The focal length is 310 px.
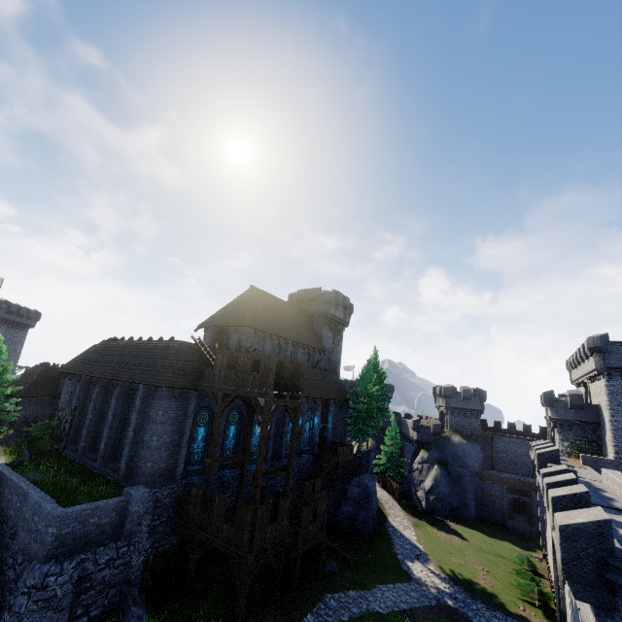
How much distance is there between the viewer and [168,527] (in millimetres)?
18625

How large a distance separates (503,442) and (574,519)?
4755 centimetres

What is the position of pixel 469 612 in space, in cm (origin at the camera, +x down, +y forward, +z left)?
(2224, 2292, -1171)

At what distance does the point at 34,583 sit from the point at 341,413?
30.9 meters

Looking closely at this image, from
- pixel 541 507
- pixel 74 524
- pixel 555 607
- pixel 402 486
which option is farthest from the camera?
pixel 402 486

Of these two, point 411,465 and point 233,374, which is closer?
point 233,374

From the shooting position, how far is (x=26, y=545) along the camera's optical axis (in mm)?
14852

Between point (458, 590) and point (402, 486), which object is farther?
point (402, 486)

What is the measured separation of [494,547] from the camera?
33.8 meters

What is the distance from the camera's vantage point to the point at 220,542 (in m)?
16.8

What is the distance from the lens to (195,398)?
21.2 meters

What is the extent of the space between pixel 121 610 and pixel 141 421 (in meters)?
9.20

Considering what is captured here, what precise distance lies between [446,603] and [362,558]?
7.52 metres

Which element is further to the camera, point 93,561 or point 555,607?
point 555,607

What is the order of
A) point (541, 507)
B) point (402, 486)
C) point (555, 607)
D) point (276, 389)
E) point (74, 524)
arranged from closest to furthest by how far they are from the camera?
point (74, 524), point (276, 389), point (555, 607), point (541, 507), point (402, 486)

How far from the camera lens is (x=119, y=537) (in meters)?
16.4

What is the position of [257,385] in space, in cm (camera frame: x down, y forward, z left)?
(438, 1833, 318)

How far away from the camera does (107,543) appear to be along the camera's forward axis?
52.0 feet

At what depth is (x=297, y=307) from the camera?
42844 millimetres

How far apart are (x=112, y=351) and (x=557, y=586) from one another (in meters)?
38.8

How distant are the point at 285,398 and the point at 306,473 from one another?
16.9 meters

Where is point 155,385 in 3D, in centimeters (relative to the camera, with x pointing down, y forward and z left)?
(466, 1950, 972)

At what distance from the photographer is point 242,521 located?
16.4 metres
